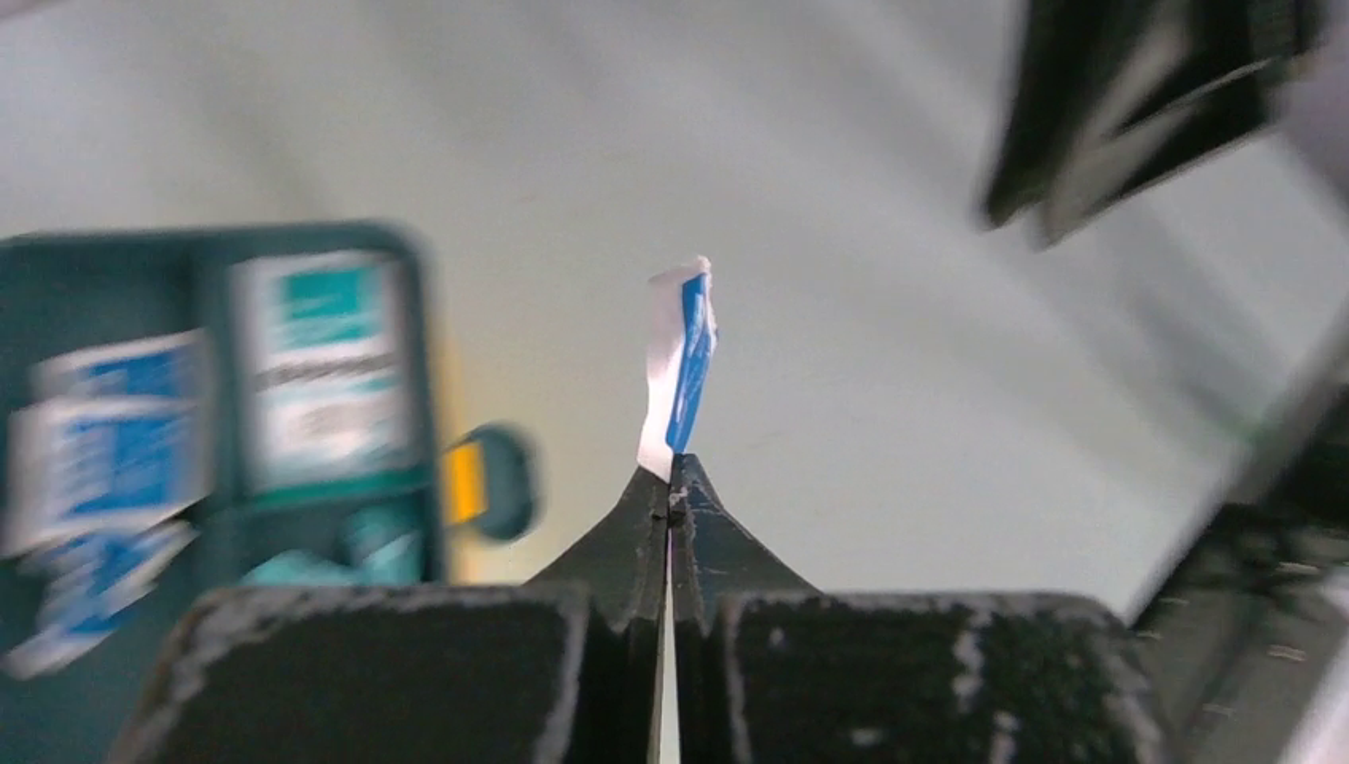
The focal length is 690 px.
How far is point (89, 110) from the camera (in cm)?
38.3
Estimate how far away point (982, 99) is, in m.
0.531
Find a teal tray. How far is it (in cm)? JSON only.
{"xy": [96, 287], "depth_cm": 26.2}
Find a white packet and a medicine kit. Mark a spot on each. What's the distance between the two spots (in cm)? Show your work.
White packet: at (330, 425), depth ≈ 26.4 cm
Medicine kit: at (221, 454), depth ≈ 24.9 cm
Gap in the image plane ≈ 3.4 cm
Depth gap = 26.4 - 24.9 = 1.5 cm
Total distance = √(gap in the image plane² + depth gap²) = √(3.4² + 1.5²) = 3.7 cm
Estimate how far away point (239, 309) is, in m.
0.268
